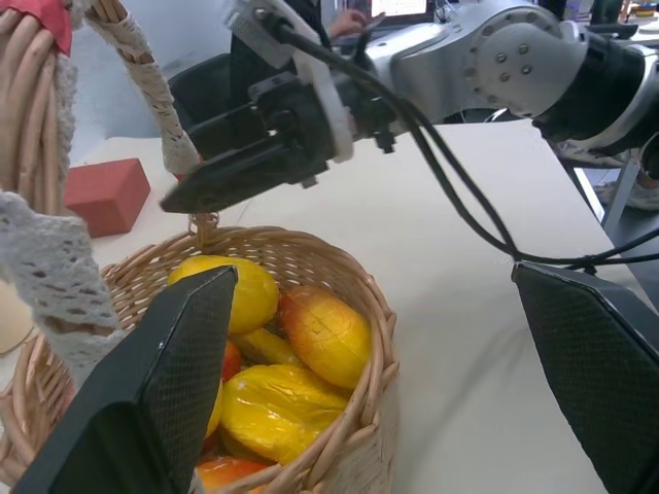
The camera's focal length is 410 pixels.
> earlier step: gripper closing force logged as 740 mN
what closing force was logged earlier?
the logged closing force was 740 mN.
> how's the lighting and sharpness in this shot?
fairly bright, a bit soft
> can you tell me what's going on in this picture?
a gripper's dark jaws are over a wicker basket of yellow and orange fruit on a white table, with another robot arm reaching in from the right.
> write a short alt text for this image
a wicker basket of fruit on a white table with robot grippers close by.
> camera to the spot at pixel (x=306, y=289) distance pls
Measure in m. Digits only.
0.261
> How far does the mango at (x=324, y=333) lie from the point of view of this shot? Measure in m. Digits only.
0.227
